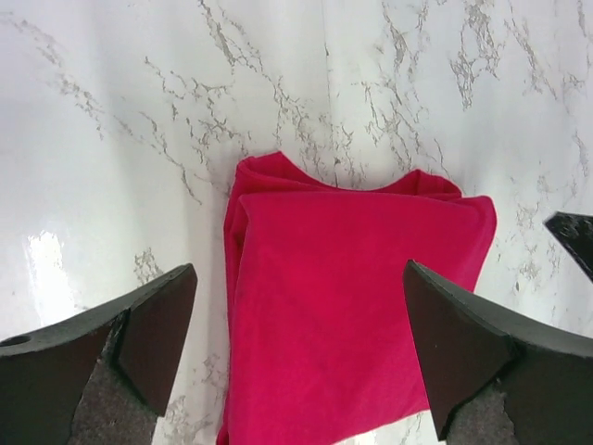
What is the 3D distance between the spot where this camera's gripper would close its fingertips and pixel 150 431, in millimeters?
75

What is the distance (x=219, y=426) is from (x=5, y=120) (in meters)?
0.26

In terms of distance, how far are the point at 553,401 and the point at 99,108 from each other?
0.814 ft

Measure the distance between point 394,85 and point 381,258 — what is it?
0.15m

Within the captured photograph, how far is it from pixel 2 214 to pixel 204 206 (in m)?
0.11

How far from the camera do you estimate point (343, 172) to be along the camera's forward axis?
0.30 metres

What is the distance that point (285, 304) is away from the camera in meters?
0.26

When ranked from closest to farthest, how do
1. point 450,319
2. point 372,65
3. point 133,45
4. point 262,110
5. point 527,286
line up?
point 450,319 → point 133,45 → point 262,110 → point 372,65 → point 527,286

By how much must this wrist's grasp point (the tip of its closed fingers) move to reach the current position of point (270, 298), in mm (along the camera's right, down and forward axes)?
(-20, 33, 102)

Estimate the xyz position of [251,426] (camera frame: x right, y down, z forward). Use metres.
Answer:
(-0.036, 0.147, 0.261)

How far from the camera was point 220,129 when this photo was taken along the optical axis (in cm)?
25.0

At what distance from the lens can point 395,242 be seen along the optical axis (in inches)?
11.08

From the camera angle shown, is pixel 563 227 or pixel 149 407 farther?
pixel 563 227

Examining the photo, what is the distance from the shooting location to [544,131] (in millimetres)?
401

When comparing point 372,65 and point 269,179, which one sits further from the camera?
point 372,65

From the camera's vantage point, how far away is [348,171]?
11.81 inches

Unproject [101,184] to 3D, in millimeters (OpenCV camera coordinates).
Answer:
(-125, -24, 224)

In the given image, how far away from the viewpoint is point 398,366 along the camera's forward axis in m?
0.31

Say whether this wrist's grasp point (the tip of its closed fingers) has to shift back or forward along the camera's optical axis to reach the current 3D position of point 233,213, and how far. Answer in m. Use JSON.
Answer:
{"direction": "forward", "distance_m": 0.102}

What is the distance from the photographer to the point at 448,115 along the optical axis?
33.7 centimetres

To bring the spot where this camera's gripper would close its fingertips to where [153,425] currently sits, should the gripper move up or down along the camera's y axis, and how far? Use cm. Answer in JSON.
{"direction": "down", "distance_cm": 4.1}

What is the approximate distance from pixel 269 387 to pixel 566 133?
432 millimetres

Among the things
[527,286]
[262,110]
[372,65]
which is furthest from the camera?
[527,286]

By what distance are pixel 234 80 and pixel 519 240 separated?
0.36m

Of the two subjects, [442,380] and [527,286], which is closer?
[442,380]

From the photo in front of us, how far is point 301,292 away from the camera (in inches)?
10.23

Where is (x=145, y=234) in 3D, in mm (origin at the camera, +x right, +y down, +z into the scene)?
(-104, 7, 240)
